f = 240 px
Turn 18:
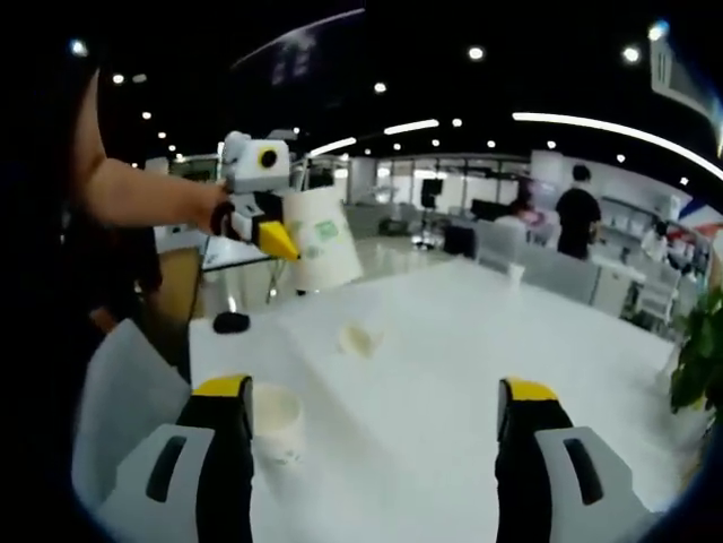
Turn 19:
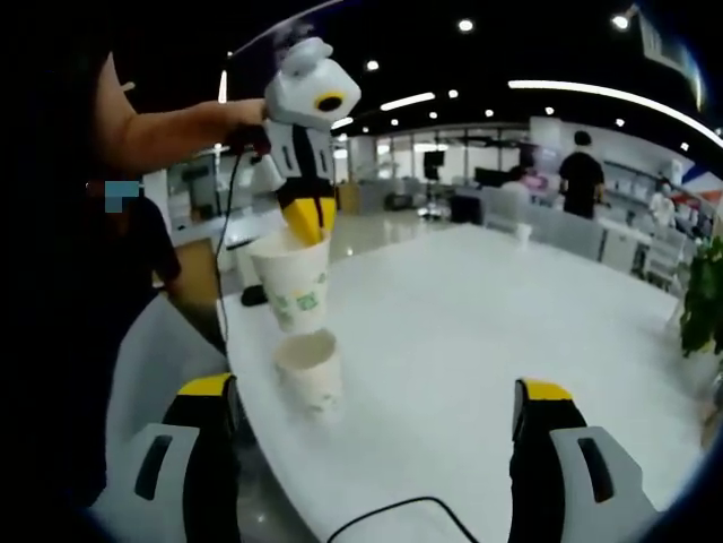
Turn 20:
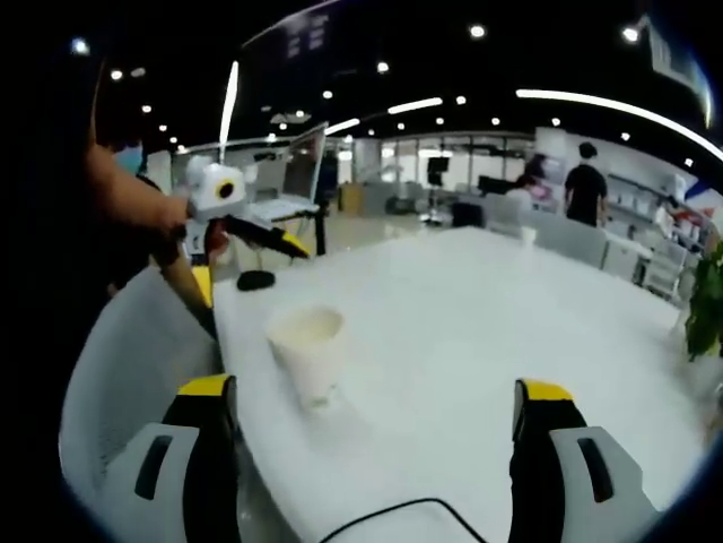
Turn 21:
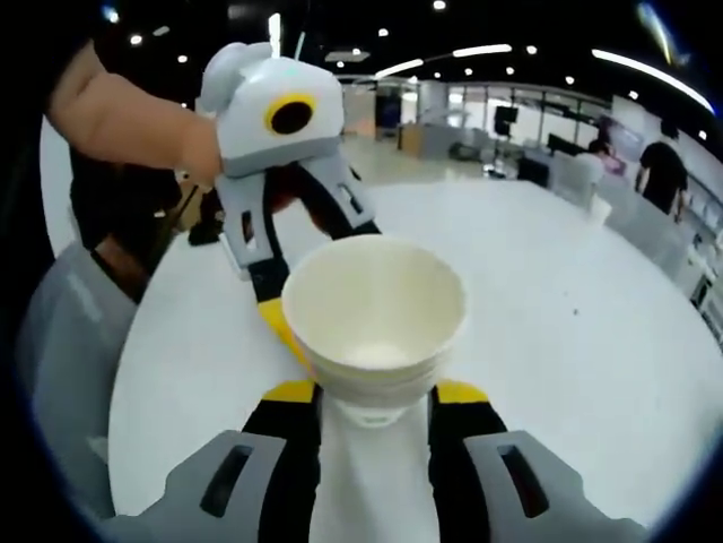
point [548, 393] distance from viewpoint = 16 cm
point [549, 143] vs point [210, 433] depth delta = 327 cm
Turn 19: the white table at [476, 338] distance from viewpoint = 40 cm
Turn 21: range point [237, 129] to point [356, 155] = 494 cm
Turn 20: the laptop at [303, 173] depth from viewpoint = 73 cm
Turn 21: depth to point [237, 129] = 10 cm
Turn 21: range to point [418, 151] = 455 cm
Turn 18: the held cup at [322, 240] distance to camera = 19 cm
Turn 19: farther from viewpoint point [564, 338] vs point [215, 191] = point [215, 191]
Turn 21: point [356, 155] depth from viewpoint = 442 cm
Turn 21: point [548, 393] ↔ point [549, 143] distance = 567 cm
